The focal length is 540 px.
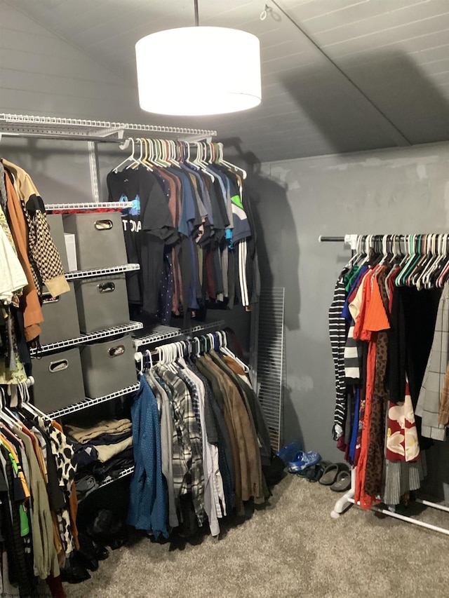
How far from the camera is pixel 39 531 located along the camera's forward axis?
6.88 feet

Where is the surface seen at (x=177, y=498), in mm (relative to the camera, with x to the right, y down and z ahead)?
(-226, 952, 2574)

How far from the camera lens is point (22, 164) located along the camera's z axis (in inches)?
101

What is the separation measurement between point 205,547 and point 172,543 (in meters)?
0.17

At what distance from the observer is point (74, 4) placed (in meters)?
2.31

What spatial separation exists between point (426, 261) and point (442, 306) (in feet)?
0.85

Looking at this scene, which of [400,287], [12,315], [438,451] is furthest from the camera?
[438,451]

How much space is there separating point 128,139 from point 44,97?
17.4 inches

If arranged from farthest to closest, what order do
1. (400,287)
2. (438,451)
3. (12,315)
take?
(438,451), (400,287), (12,315)

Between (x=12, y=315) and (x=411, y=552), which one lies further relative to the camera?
(x=411, y=552)

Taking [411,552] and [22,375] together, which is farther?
[411,552]

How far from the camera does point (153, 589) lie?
93.0 inches

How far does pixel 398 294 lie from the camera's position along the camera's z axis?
2.45 m

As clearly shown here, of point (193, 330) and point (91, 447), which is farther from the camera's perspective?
point (193, 330)

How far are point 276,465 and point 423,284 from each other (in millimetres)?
1477

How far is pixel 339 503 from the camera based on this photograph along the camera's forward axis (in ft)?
9.44

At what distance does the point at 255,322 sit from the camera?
3611 mm

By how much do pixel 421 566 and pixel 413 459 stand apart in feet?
1.54

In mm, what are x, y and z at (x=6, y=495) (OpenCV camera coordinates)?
(-810, 730, 2010)

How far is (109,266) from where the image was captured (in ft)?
8.20

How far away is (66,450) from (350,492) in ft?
5.07

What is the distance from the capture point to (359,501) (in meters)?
2.70

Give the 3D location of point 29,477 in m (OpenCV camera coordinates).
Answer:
(-0.75, 0.69, 2.09)
